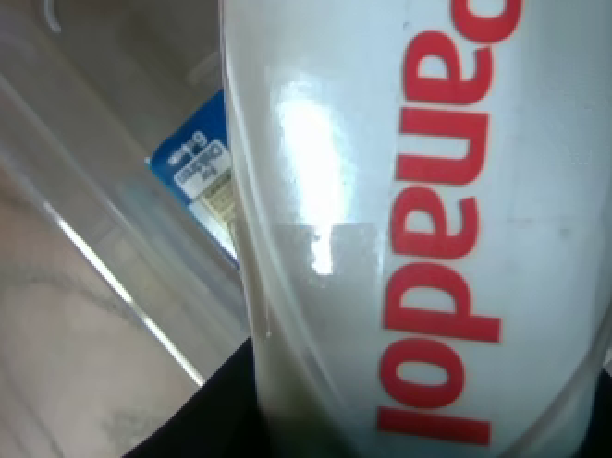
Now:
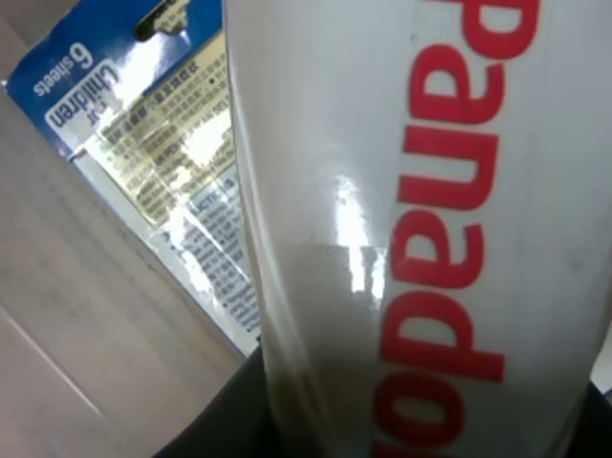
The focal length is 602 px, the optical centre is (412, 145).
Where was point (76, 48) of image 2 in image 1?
[197, 134]
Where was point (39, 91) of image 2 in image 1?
[171, 162]
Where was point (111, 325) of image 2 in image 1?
[187, 340]
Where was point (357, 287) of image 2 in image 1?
moved
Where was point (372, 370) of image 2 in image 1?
moved
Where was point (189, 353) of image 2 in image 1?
hidden
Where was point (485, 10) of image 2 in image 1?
moved
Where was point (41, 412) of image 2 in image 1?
[127, 418]
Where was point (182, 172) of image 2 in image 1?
hidden
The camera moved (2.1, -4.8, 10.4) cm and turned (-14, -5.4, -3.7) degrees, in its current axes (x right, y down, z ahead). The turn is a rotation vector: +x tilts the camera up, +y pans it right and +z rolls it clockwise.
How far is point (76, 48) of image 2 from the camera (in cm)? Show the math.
Match in image 1: (197, 134)
Lens distortion: small
With the camera's turn undone = (197, 134) rotated by (14, 5.4, 3.7) degrees = (258, -27)
Disparity in x = 258 - 76 = 182 px
Pixels from centre = 258 - 412 = -154 px
Depth = (focal length * move right - pixels from centre * move ahead) / disparity = (602 * 2.1 - (-154) * 10.4) / 182 = (1264.2 - (-1601.6)) / 182 = 2865.8 / 182 = 15.7 cm
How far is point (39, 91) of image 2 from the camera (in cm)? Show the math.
Match in image 1: (171, 162)
Lens distortion: small
With the camera's turn undone = (171, 162) rotated by (14, 5.4, 3.7) degrees = (234, 1)
Disparity in x = 234 - 39 = 195 px
Pixels from centre = 234 - 412 = -178 px
Depth = (focal length * move right - pixels from centre * move ahead) / disparity = (602 * 2.1 - (-178) * 10.4) / 195 = (1264.2 - (-1851.2)) / 195 = 3115.4 / 195 = 16.0 cm
